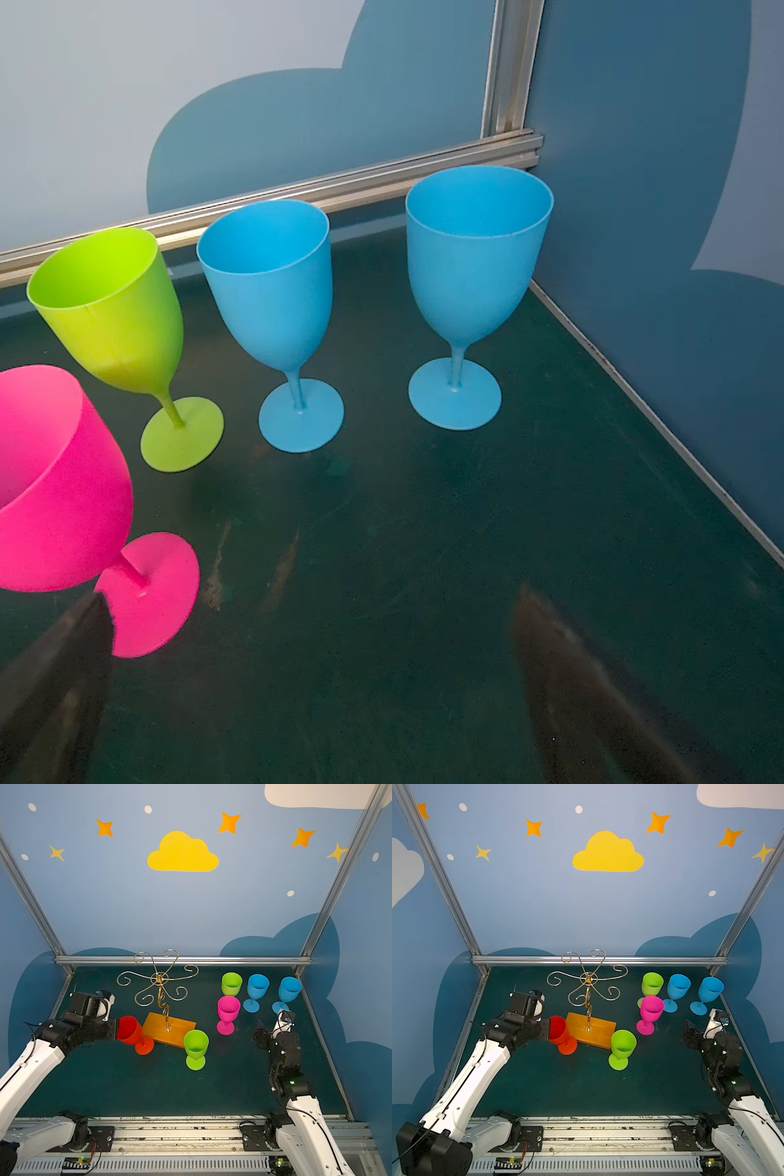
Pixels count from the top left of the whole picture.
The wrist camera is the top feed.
Q: depth from camera for the spot at (x=529, y=87)
[cm] A rough figure will do. Say it as you would aloud.
A: Forty-eight centimetres
Q: depth from camera for the spot at (x=598, y=755)
[cm] A rough figure will do. Say it as you would aloud.
A: Nine centimetres
Q: depth from camera for the spot at (x=173, y=533)
[cm] A rough figure will do. Say it as you would aloud.
A: Thirty-one centimetres
Q: depth from camera for the spot at (x=277, y=462)
[cm] A rough figure will do. Say it as you would aloud.
A: Thirty-five centimetres
Q: depth from camera for the spot at (x=638, y=470)
[cm] A rough figure will do. Say it as you would aloud.
A: Thirty-five centimetres
Q: depth from camera for the spot at (x=602, y=459)
[cm] A rough figure will do. Say it as you would aloud.
A: Thirty-six centimetres
Q: Camera-to-spot at (x=137, y=160) range? [cm] A rough figure will do. Say it as you would aloud.
A: Forty-two centimetres
